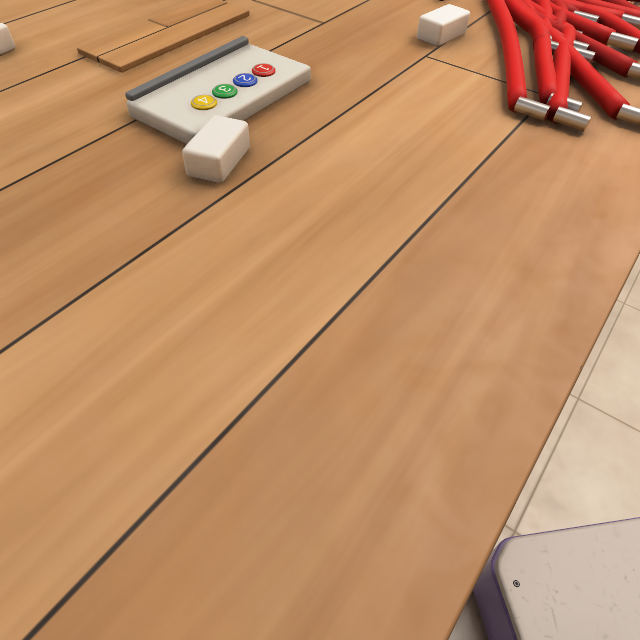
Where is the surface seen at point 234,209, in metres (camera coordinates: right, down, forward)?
(-0.056, -0.072, 0.338)

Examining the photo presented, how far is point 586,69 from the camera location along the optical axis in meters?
0.45

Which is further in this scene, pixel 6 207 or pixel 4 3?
pixel 4 3

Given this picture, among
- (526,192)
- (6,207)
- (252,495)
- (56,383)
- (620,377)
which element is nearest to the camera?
(252,495)

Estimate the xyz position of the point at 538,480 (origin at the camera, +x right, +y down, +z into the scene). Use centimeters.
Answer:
(42.2, 31.0, 100.1)

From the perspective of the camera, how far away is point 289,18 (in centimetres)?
54.2

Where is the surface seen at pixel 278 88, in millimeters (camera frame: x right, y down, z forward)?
(-34, -188, 421)

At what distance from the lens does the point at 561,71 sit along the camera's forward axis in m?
0.45

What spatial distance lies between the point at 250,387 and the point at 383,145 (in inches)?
9.11

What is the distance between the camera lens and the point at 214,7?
0.54 meters

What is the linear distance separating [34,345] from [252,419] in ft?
0.40

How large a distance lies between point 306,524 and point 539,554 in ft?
1.98

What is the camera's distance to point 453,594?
0.20 meters

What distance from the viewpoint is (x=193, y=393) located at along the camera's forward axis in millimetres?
248

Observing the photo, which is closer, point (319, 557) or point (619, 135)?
point (319, 557)

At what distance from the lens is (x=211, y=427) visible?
23.7 centimetres

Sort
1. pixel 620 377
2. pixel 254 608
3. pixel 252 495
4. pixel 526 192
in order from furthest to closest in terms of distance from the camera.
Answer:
pixel 620 377 → pixel 526 192 → pixel 252 495 → pixel 254 608

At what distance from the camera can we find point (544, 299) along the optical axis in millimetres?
294

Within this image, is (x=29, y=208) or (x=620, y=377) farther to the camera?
(x=620, y=377)

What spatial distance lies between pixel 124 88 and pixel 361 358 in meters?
0.33

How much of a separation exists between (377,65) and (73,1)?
0.34m

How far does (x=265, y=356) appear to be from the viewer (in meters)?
0.26

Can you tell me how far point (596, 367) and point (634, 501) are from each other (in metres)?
0.31
